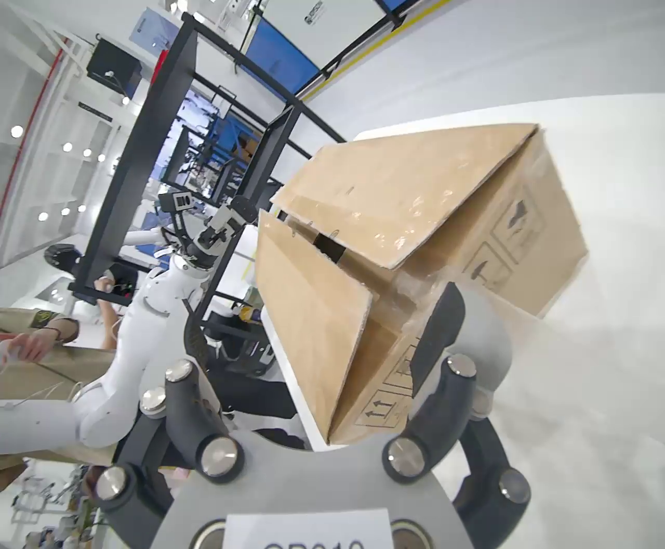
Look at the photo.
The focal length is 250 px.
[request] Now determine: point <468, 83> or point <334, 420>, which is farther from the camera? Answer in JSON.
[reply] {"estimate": "point <468, 83>"}
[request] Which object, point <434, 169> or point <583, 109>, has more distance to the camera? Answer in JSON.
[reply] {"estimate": "point <583, 109>"}
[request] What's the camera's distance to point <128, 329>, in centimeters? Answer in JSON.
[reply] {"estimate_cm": 49.6}
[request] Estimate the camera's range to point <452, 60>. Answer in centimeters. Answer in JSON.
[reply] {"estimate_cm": 144.0}
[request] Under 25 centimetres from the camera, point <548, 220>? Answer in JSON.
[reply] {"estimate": true}
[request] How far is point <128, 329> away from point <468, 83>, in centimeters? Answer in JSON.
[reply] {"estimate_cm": 179.8}
